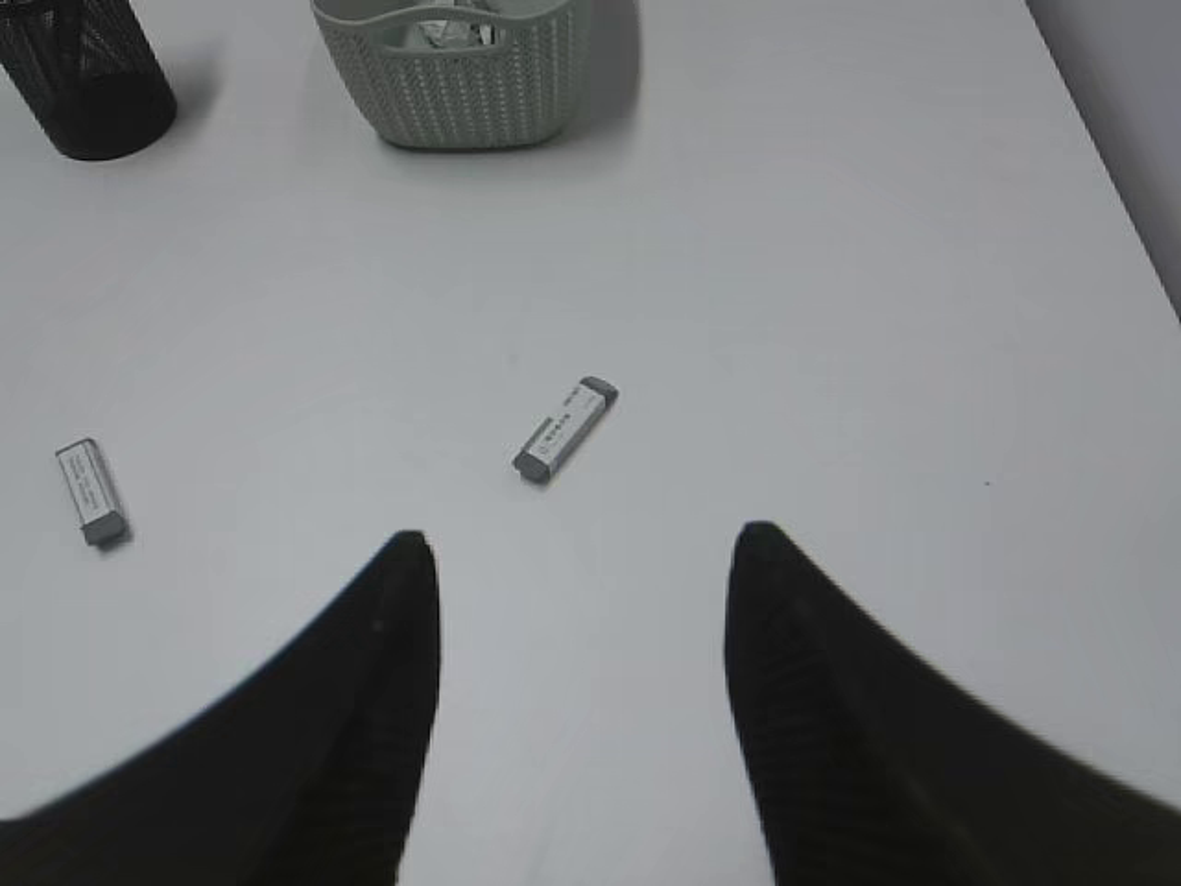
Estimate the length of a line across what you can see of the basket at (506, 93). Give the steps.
Physical size ≈ 13.3 cm
Opposite edges: (340, 74), (584, 74)
Size in the image = 584 − 340 = 244 px
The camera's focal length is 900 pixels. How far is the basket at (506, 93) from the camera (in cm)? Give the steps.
Distance = focal length × physical size / size in the image = 900 × 13.3 / 244 = 49.1 cm
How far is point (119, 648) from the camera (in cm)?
36.7
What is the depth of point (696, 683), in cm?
34.8
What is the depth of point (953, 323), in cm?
44.4
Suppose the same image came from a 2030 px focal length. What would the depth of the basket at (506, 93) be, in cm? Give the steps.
Distance = focal length × physical size / size in the image = 2030 × 13.3 / 244 = 110.7 cm
